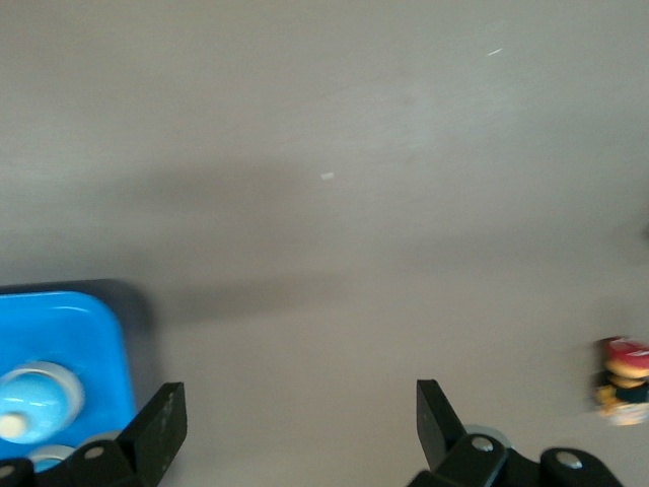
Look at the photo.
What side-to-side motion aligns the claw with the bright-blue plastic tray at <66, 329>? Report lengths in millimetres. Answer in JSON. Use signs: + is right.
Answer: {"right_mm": -210}
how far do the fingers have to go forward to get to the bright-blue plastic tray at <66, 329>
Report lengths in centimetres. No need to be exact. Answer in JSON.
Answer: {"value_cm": 17}
